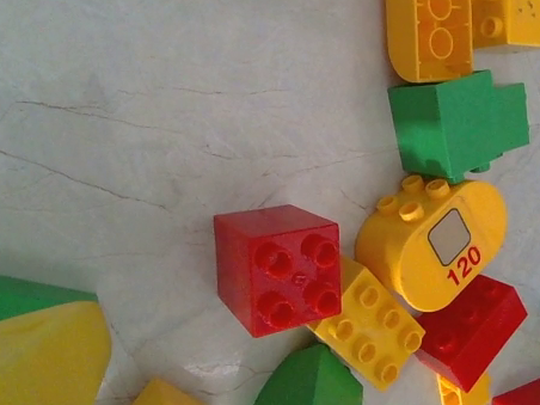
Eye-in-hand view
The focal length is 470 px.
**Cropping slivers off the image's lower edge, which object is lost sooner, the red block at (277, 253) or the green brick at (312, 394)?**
the green brick

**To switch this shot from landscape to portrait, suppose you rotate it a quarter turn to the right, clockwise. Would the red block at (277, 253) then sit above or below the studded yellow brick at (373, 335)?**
above

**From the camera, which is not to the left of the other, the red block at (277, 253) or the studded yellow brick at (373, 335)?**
the studded yellow brick

